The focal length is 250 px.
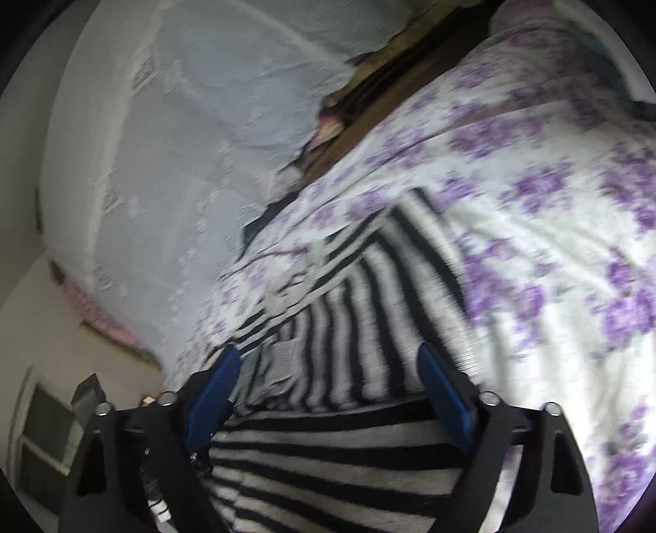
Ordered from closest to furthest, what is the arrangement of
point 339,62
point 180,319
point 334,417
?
point 334,417
point 339,62
point 180,319

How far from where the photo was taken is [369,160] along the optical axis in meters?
0.30

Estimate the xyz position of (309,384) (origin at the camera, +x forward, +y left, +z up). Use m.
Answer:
(0.197, 0.017, -0.087)

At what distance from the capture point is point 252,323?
0.41 meters

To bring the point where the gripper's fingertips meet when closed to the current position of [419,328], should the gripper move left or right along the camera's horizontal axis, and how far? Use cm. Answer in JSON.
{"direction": "right", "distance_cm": 5.1}

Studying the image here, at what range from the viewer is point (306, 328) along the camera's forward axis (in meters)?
0.25

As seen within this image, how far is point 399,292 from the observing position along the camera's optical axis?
16.9cm

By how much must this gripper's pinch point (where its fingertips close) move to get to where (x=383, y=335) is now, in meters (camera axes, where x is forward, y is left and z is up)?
(0.034, -0.035, -0.001)

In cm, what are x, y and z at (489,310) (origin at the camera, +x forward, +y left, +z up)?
(12.2, -9.1, -1.8)

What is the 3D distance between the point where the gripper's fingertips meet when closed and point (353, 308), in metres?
0.08

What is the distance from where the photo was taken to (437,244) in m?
0.16

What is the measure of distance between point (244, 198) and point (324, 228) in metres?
0.43

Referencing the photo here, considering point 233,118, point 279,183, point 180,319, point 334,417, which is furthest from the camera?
point 180,319

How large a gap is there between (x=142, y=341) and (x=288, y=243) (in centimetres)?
111.5

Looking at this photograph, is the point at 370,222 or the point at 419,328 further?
the point at 370,222

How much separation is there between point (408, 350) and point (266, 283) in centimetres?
37.1

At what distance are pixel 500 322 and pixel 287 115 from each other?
56.7cm

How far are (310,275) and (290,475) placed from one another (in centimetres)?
23.0

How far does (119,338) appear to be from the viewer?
1310 mm

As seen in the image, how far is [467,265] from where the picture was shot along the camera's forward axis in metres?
0.15

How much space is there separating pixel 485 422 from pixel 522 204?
142 mm

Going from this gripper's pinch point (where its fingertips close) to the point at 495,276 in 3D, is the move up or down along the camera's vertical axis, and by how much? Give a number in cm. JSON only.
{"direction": "up", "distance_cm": 3.8}

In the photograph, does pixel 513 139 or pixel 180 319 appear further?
pixel 180 319

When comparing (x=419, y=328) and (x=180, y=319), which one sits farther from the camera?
(x=180, y=319)

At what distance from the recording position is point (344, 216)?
1.028 ft

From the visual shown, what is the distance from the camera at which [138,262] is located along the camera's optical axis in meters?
0.77

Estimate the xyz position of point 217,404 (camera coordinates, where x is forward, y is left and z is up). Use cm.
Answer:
(8.4, 4.5, -5.0)
